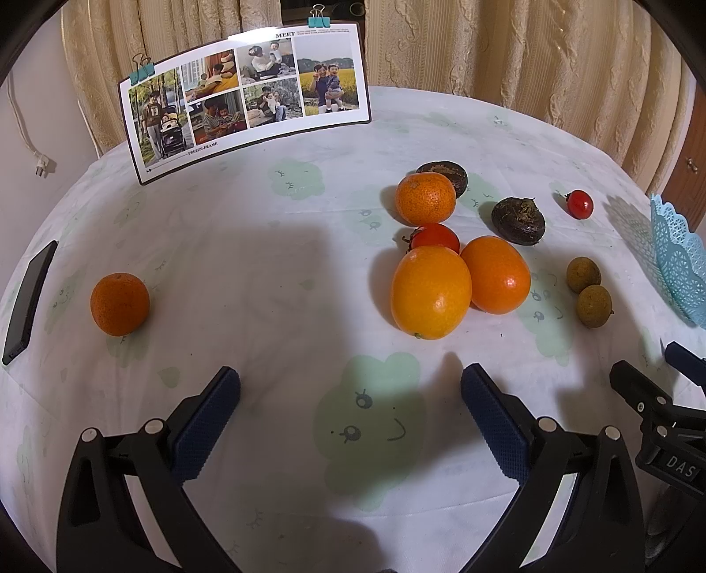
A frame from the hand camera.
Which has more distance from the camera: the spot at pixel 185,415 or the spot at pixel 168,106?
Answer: the spot at pixel 168,106
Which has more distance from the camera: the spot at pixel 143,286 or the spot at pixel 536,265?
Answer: the spot at pixel 536,265
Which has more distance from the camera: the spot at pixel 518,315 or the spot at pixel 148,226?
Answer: the spot at pixel 148,226
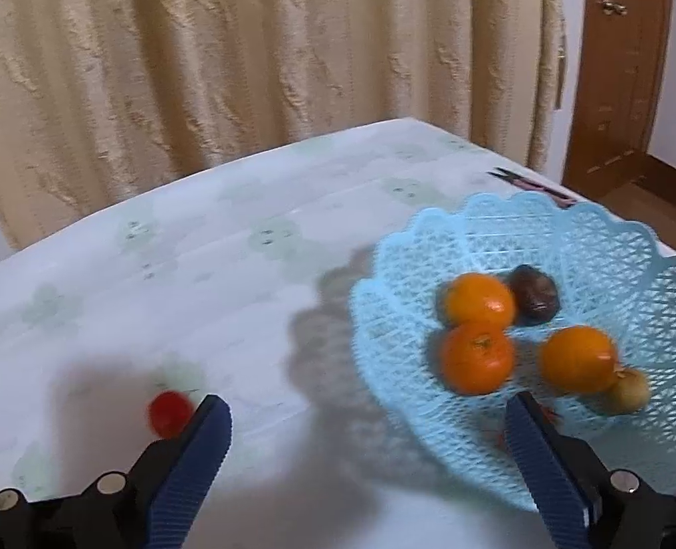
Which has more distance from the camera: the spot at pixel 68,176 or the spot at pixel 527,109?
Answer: the spot at pixel 527,109
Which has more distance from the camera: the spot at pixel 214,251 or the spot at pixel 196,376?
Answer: the spot at pixel 214,251
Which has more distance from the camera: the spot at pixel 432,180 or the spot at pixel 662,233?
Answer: the spot at pixel 662,233
